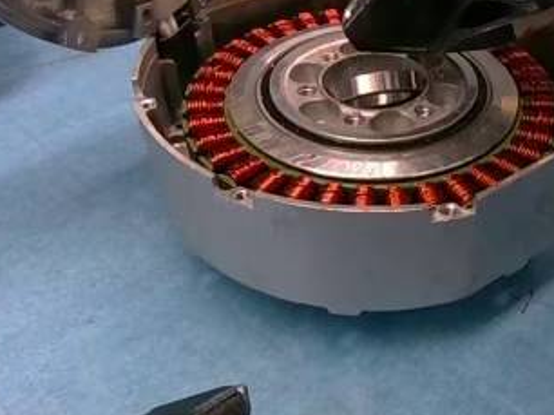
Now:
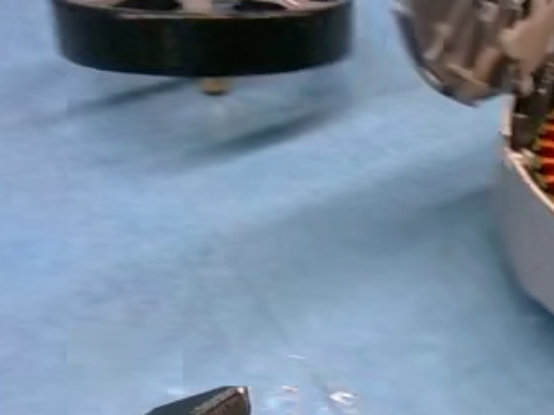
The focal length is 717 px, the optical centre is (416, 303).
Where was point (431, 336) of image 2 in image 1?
[93, 310]
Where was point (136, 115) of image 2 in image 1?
out of view
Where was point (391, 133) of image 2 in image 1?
[74, 101]
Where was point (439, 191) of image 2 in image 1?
[120, 156]
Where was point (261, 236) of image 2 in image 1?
out of view
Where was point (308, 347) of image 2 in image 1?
out of view
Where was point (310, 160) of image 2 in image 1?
out of view
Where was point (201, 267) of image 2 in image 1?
out of view
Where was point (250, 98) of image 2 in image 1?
out of view
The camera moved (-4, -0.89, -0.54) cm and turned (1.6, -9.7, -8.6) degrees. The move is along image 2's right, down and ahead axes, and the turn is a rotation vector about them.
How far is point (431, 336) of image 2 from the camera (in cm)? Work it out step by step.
Same point in image 1: (93, 310)
Lens distortion: small
Without the rotation = (93, 310) rotated by (-1.6, 9.7, 8.6) degrees = (230, 292)
Parallax in x = 230 - 431 = -201 px
Pixels from centre = 230 - 416 = -186 px
Depth = (focal length × move right - pixels from centre × move ahead) / parallax = (717 × (-4) - (-186) × (-0.54)) / (-201) = (-2868 - 100.44) / (-201) = -2968.44 / (-201) = 14.8 cm
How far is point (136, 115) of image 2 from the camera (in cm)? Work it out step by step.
Same point in image 1: out of view, so can't triangulate
Estimated depth ≈ 19.9 cm
